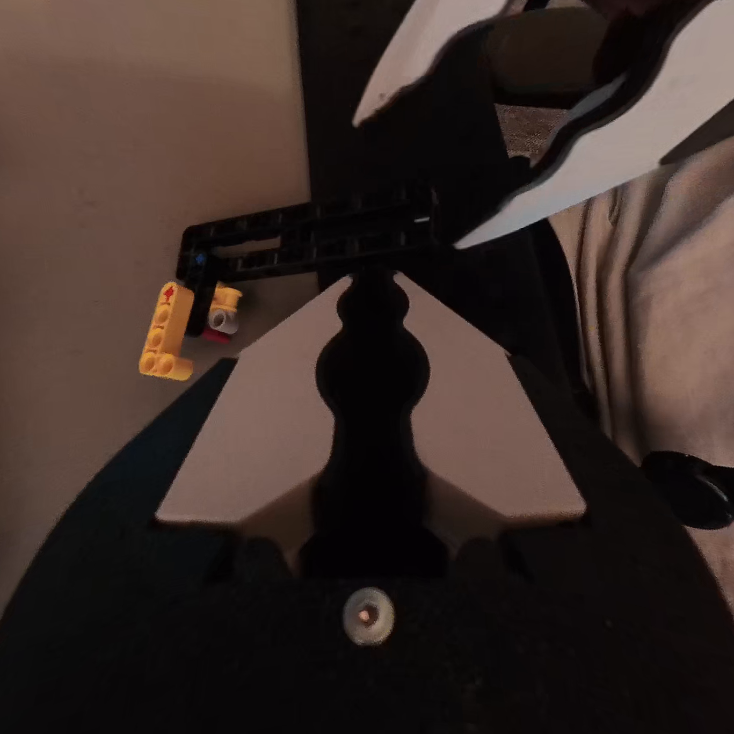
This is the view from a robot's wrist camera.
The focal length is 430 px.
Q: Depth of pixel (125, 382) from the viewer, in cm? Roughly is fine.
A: 16 cm
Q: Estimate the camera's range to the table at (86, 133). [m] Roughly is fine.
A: 0.18 m
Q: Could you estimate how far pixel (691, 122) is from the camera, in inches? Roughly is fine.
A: 4 in
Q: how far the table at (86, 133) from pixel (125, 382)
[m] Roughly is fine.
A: 0.11 m
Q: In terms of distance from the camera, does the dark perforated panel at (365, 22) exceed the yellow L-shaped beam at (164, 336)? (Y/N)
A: Y
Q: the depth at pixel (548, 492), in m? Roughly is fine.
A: 0.07 m
